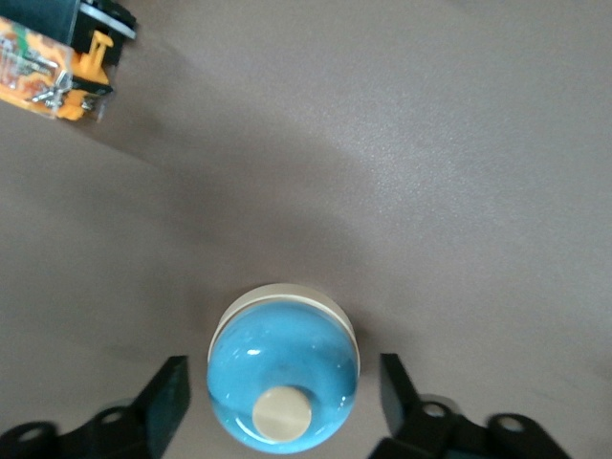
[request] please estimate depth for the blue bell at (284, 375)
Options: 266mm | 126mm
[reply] 126mm
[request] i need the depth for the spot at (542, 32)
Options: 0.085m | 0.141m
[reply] 0.141m
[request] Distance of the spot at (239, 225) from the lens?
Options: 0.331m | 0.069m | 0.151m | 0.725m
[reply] 0.151m
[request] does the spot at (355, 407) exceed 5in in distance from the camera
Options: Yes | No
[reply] Yes
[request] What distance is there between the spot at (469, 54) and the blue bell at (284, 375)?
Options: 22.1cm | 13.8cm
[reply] 13.8cm
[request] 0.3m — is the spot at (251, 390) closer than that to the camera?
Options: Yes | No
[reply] Yes
